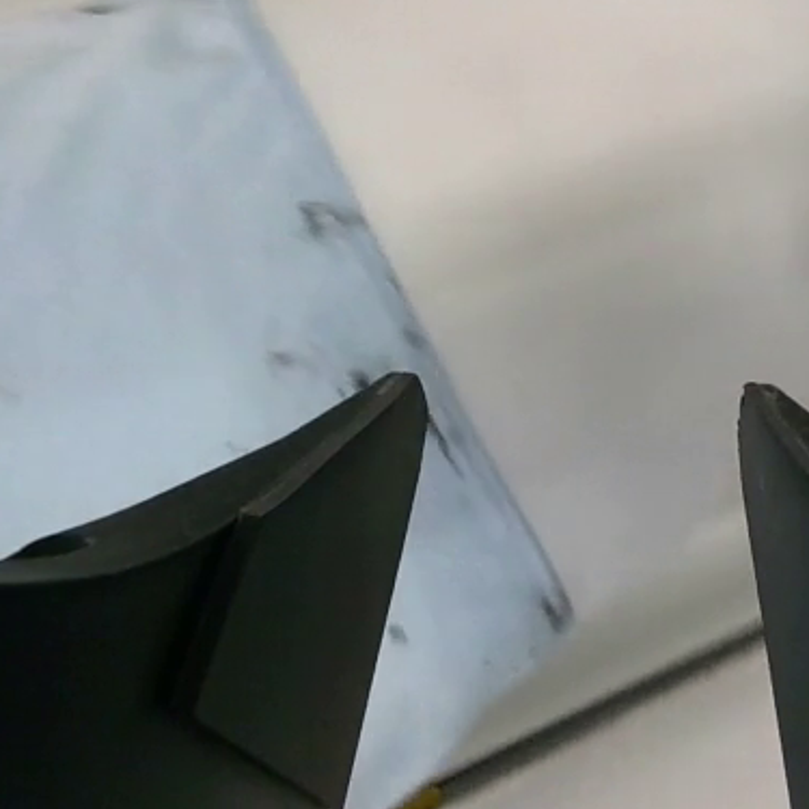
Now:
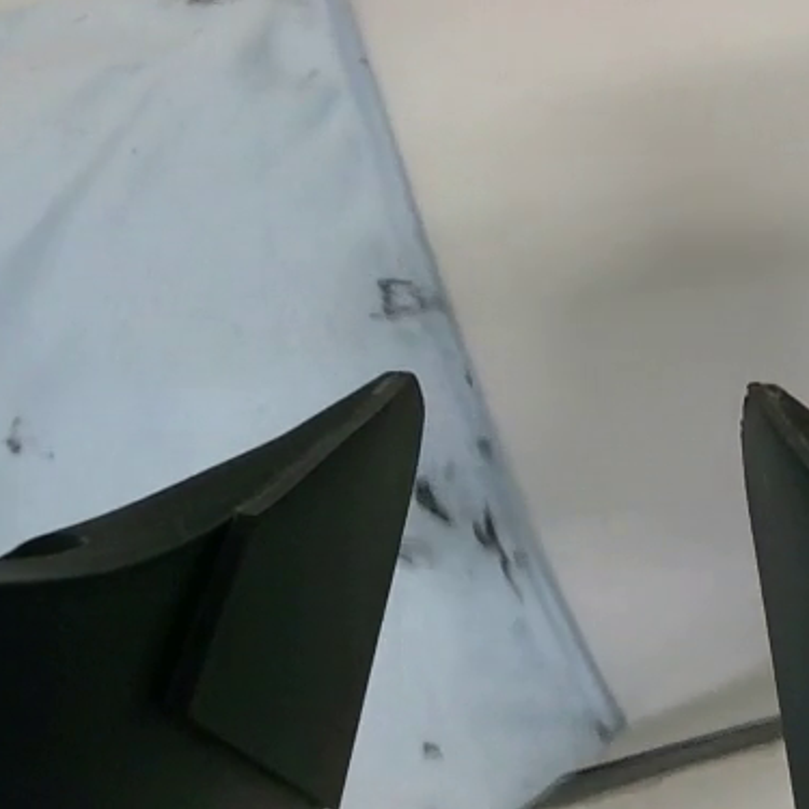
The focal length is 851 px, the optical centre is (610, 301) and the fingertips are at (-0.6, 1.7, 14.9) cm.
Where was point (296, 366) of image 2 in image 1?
[237, 288]
